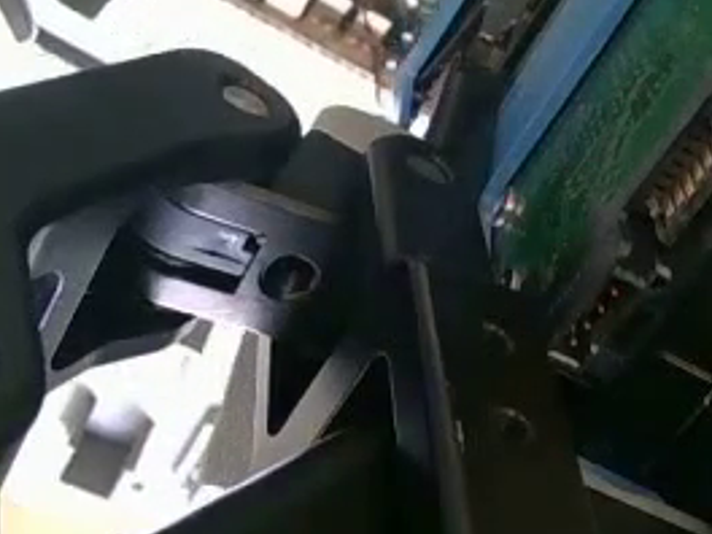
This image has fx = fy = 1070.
Tell me how far into the scene point (246, 136) sits, measured from the camera. I'd estimate 110mm.
Tell me how far into the scene point (462, 306) sits, measured from the camera. I'd estimate 97mm.
Tell me how far into the scene point (360, 527) sits, measured from the camera. I'd estimate 82mm.
